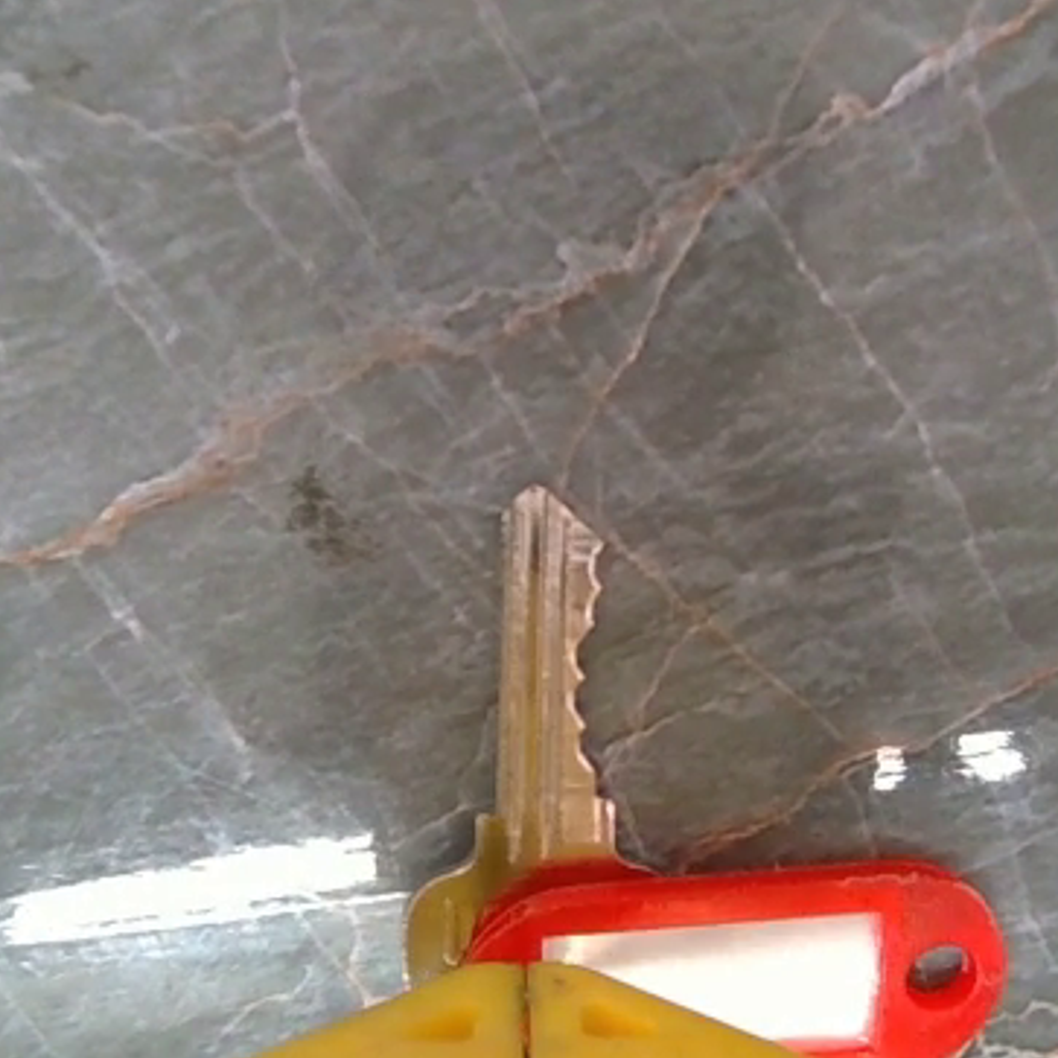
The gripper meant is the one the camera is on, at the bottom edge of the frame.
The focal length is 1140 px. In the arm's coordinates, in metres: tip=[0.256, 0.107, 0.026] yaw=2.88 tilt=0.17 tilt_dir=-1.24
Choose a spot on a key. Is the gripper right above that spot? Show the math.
Key: at (555, 823)
Spot straight below the gripper: (543, 959)
Error right in the image ≈ 0.001 m
Error up in the image ≈ 0.012 m
Image right, in the arm's axes = (cos(yaw), sin(yaw)) = (cos(2.88), sin(2.88)) = (-0.966, 0.259)
Image up, in the arm's axes = (-sin(yaw), cos(yaw)) = (-0.259, -0.966)
Move = error right * image right + error up * image up = 0.001 * (-0.966, 0.259) + 0.012 * (-0.259, -0.966) = (-0.004, -0.011) m
New position = tip + move = (0.256, 0.107) + (-0.004, -0.011) = (0.252, 0.096) m
Distance to move = sqrt((-0.004)^2 + (-0.011)^2) = 0.012 m
Lined up (within 0.02 m)? 0.012 < 0.02, so yes
